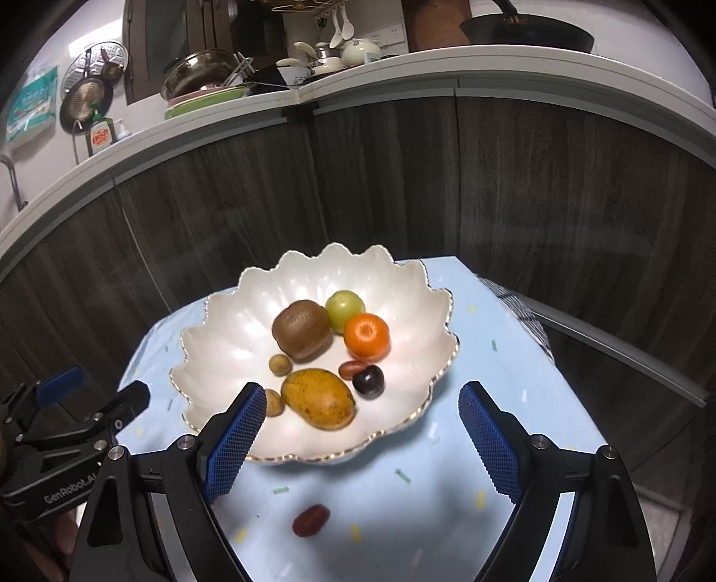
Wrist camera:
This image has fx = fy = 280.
- The point at x=334, y=471 — depth (centimeters)? Digits only.
= 20.3
- What is the distance between the camera and the point at x=281, y=515 (centimeters)? Digits only.
= 17.2
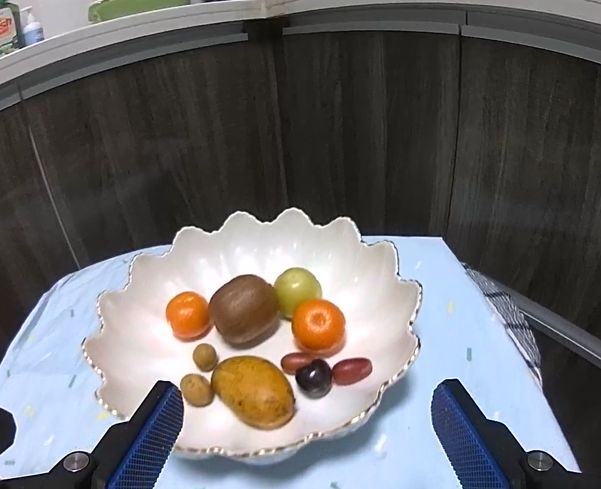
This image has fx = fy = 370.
- The point at x=217, y=277 — depth (centimeters)? Digits only.
= 40.6
- What is the distance between the camera and the point at x=13, y=265 (centimeters)? Digits only.
= 47.8
